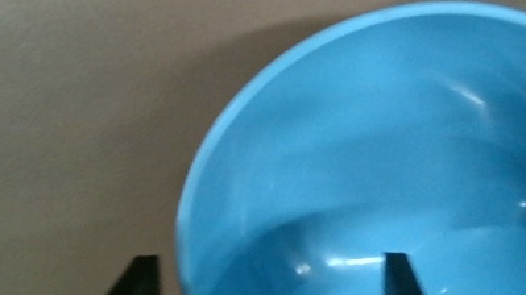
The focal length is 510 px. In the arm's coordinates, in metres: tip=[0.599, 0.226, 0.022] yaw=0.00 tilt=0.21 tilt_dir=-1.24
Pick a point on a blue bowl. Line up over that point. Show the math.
Blue bowl: at (458, 156)
Spot straight below the gripper: (272, 256)
Gap right in the picture ~ 0.066 m
Gap up in the picture ~ 0.030 m
Picture right, in the arm's axes = (cos(yaw), sin(yaw)) = (cos(0.00), sin(0.00)) = (1.000, 0.000)
Picture up, in the arm's axes = (-sin(yaw), cos(yaw)) = (0.000, 1.000)
Move = gap right * picture right + gap up * picture up = 0.066 * (1.000, 0.000) + 0.030 * (0.000, 1.000) = (0.066, 0.030) m
Goal = tip + move = (0.599, 0.226) + (0.066, 0.030) = (0.665, 0.256) m
Distance to move = sqrt(0.066**2 + 0.030**2) = 0.072 m
Already lined up (within 0.02 m)? 0.072 >= 0.02, so no
